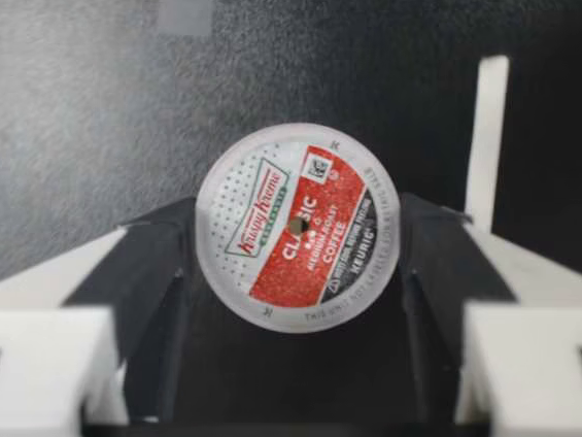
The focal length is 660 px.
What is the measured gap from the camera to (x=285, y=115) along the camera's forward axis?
214 mm

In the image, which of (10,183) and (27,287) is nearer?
(27,287)

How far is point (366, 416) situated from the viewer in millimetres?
224

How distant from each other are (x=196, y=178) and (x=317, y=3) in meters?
0.070

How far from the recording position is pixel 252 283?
0.421ft

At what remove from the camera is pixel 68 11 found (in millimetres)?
213

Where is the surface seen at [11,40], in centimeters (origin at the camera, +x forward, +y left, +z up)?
(21.4, 9.1, 5.8)

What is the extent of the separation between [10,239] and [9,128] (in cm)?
3.8

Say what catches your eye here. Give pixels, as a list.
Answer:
- coffee capsule [298, 227]

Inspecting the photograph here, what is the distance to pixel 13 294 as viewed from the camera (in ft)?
0.247

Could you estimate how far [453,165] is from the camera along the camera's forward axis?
0.218 m

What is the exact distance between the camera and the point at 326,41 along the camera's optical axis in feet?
0.702

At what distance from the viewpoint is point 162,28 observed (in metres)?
0.214

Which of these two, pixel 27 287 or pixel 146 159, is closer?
pixel 27 287

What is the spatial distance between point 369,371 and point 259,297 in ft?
0.350

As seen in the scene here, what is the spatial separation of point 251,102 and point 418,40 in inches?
2.28

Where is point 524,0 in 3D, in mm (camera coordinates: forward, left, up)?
(213, -76, 71)
